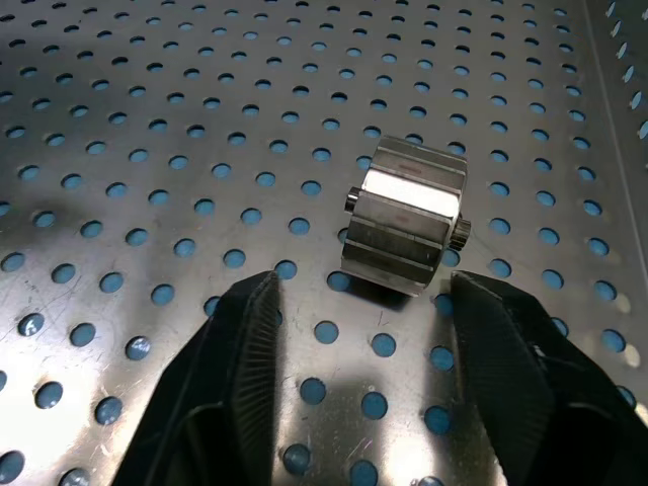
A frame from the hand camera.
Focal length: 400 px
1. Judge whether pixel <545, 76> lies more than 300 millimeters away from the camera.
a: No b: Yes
a
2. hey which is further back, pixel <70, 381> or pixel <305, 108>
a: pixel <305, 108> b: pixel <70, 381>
a
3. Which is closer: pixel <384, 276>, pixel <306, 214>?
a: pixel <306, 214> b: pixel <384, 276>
b
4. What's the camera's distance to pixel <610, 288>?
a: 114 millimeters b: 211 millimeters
a
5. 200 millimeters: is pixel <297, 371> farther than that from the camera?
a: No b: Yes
a
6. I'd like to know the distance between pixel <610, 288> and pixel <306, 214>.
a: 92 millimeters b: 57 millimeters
a
